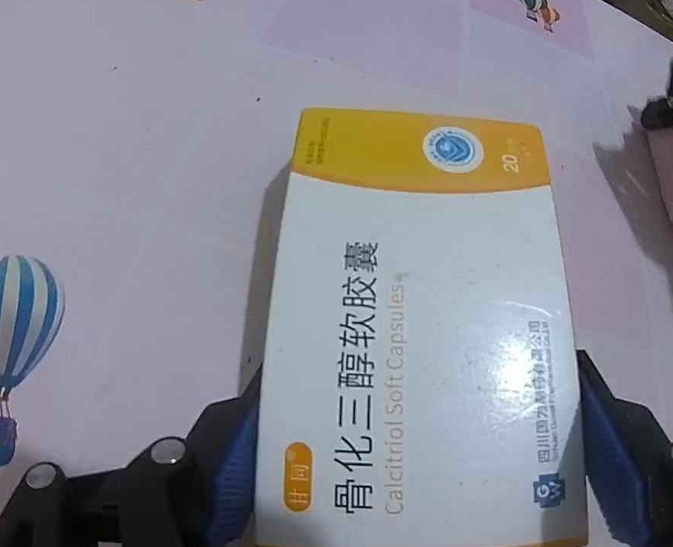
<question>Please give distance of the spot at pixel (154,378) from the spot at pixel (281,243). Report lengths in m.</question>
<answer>Looks like 0.052 m.</answer>
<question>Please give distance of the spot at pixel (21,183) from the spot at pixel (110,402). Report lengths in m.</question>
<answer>Looks like 0.084 m.</answer>
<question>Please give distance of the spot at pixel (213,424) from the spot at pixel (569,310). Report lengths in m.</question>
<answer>Looks like 0.086 m.</answer>
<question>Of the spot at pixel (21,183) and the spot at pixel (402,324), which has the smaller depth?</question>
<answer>The spot at pixel (402,324) is closer.</answer>
